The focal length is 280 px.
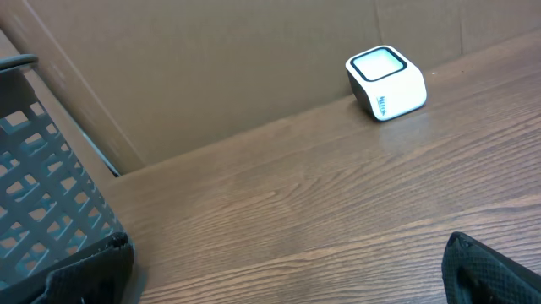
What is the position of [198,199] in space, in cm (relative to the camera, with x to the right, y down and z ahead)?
(-12.7, 8.1, 47.5)

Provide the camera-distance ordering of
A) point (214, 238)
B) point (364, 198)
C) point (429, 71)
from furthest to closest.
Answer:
point (429, 71) → point (214, 238) → point (364, 198)

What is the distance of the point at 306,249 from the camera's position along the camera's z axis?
30.1cm

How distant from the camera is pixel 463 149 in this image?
0.335 m

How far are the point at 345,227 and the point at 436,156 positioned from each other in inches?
6.01

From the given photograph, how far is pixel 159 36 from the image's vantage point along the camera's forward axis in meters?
0.578

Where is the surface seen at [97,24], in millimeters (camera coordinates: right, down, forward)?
(-369, -272, 576)

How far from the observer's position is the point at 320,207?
0.346m

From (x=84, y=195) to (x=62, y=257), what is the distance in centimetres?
8.0

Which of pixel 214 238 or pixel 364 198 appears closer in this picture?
pixel 364 198

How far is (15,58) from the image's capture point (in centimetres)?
23.1

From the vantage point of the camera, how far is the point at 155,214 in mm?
485

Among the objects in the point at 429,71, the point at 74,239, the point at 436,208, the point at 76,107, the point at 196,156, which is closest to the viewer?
the point at 74,239

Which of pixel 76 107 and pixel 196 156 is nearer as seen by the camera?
pixel 196 156

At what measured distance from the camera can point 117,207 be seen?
1.869 feet

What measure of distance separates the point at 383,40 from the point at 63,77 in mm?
729

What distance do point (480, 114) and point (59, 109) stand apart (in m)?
0.894

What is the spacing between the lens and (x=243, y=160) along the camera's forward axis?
20.94 inches

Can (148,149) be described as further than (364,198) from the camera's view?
Yes

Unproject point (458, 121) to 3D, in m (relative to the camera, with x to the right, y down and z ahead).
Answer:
(0.263, -0.045, 0.383)

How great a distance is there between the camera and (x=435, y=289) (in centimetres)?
22.0

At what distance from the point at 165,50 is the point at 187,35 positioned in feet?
0.204

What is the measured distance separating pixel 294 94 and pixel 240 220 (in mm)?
343
